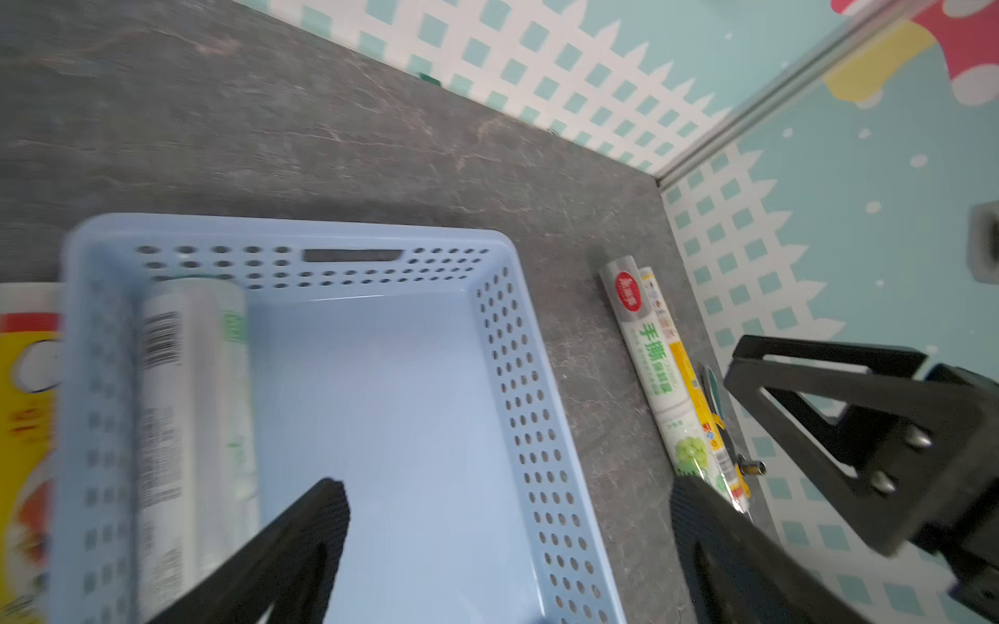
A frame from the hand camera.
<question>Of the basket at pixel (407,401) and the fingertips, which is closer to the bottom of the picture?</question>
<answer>the fingertips</answer>
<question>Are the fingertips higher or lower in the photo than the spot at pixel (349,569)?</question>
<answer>higher</answer>
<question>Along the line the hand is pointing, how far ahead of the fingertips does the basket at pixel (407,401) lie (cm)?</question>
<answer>around 16.0 centimeters</answer>
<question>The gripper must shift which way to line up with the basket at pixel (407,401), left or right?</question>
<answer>left</answer>
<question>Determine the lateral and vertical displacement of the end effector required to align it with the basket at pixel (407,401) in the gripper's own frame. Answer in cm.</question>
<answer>left by 7.8 centimeters / down by 10.9 centimeters</answer>
